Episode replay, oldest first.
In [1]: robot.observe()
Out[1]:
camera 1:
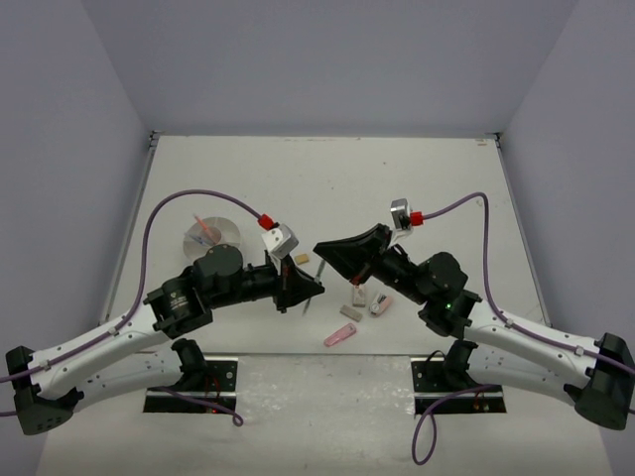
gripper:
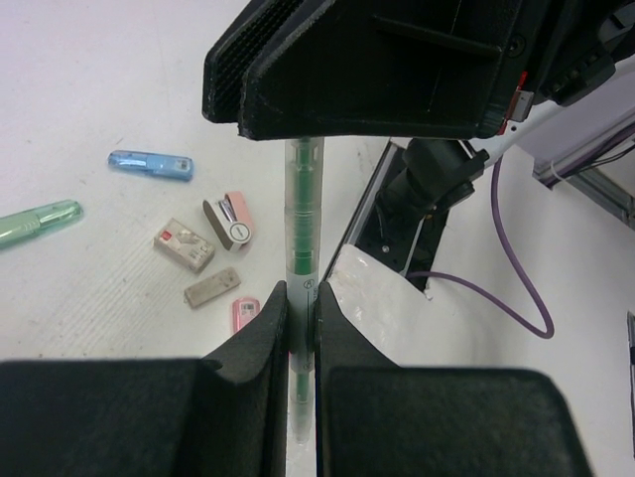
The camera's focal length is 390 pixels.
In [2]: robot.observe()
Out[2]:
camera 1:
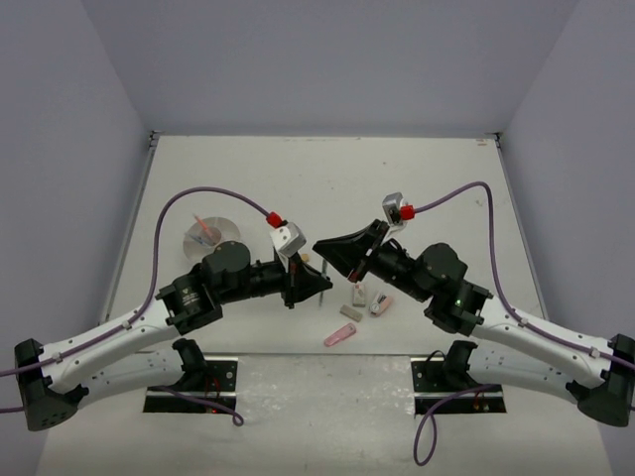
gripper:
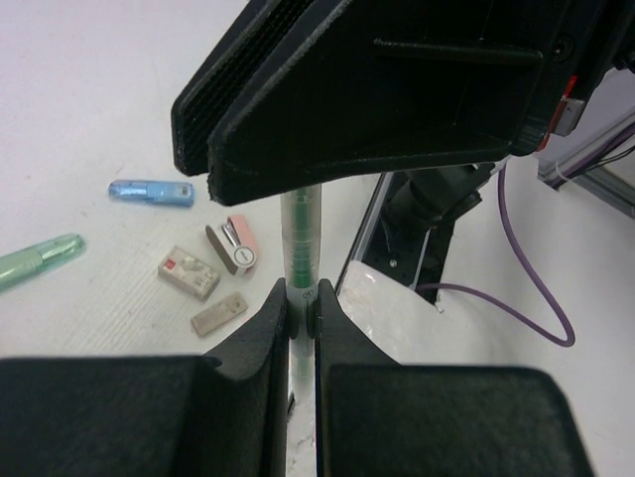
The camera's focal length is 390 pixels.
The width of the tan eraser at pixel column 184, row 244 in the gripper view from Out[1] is 3.3 cm.
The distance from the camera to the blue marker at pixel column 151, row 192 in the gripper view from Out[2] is 40.9 cm.
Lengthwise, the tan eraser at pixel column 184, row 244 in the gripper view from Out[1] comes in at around 5.6 cm.
